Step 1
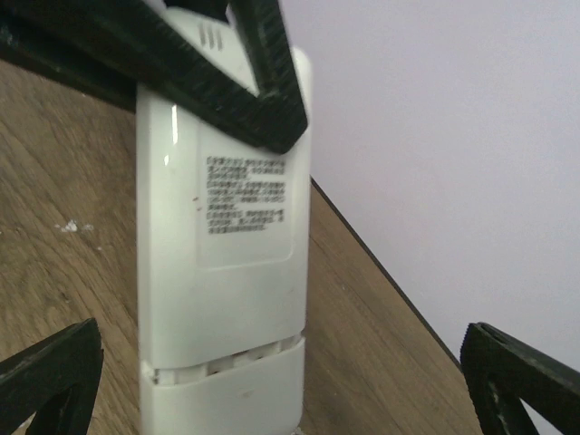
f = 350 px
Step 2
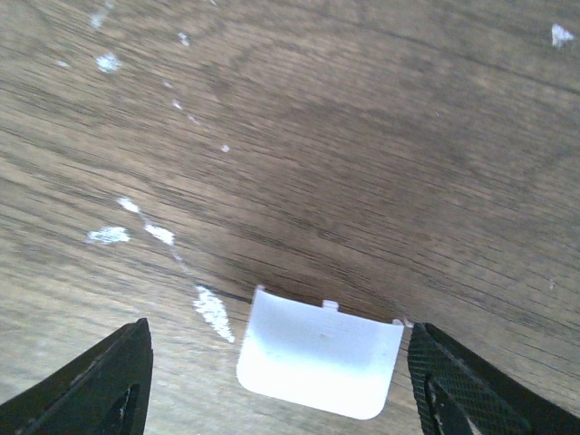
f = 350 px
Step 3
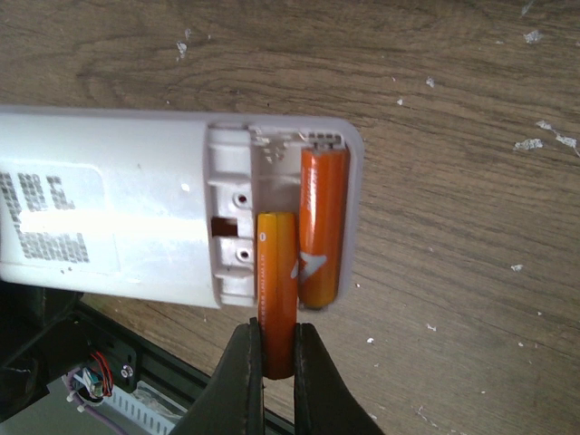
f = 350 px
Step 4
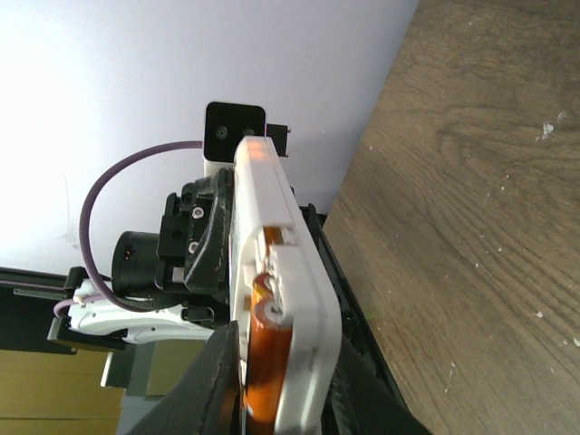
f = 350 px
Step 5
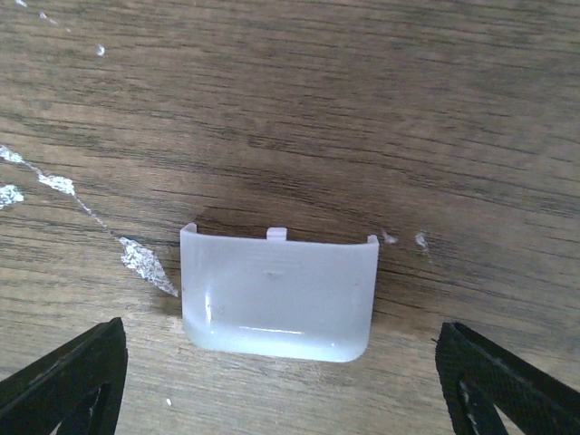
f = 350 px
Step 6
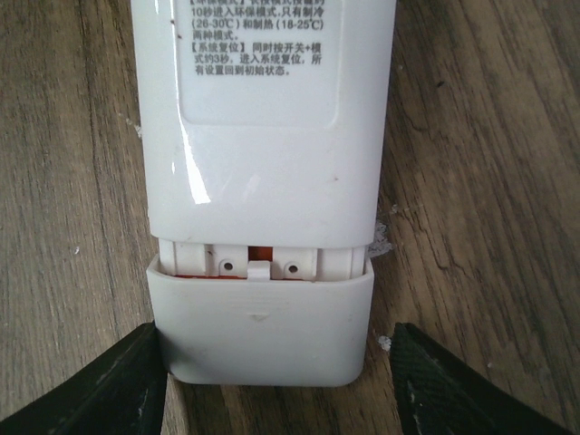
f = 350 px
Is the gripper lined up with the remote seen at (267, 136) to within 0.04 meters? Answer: no
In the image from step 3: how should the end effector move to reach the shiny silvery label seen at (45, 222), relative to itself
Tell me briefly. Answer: Go 0.067 meters left, 0.030 meters up and 0.012 meters forward.
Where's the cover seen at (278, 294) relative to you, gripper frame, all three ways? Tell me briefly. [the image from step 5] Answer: Should be 0.004 meters left, 0.012 meters up and 0.006 meters forward.
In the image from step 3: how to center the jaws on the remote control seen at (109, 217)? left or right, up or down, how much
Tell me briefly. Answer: Correction is 0.048 meters left and 0.033 meters up.
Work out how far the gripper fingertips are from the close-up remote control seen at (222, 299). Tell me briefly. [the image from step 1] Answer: 0.024 meters from the fingertips.
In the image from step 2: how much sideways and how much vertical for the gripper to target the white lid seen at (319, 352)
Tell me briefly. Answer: Shift it 0.009 meters right and 0.022 meters down.
